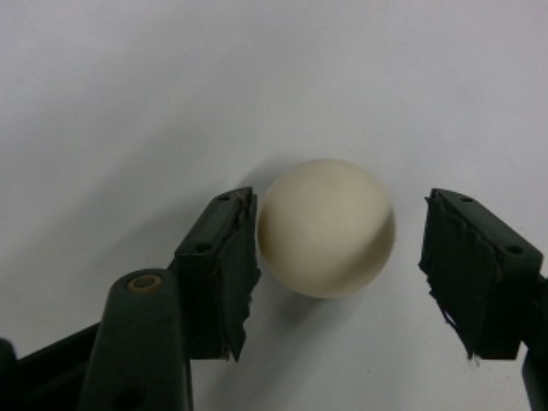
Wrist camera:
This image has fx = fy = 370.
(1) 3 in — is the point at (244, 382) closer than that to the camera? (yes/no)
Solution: No.
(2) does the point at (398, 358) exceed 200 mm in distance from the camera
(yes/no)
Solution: No.
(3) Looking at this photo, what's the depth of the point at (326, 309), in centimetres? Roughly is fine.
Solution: 13 cm from the camera.
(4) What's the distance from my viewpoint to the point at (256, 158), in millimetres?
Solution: 130 mm.
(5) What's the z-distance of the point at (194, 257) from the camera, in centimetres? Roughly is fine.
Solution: It's about 6 cm away.
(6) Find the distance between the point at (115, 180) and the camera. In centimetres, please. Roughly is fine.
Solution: Around 13 cm.
